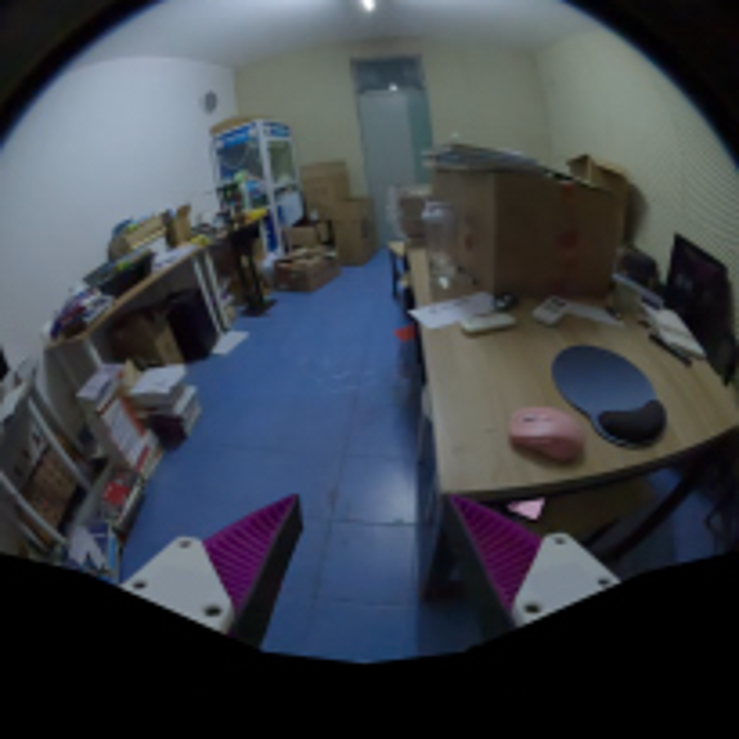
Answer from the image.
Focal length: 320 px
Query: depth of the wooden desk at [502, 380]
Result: The scene depth at the wooden desk at [502, 380] is 472 millimeters.
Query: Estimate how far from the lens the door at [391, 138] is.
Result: Seen from the camera, the door at [391, 138] lies at a depth of 3071 millimeters.
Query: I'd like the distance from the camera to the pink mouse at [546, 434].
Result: From the lens, the pink mouse at [546, 434] is about 335 millimeters away.
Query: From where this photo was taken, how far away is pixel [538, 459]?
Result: From the lens, pixel [538, 459] is about 344 millimeters away.
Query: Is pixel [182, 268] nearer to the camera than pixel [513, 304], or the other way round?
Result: Of pixel [182, 268] and pixel [513, 304], the one nearer the lens is pixel [513, 304].
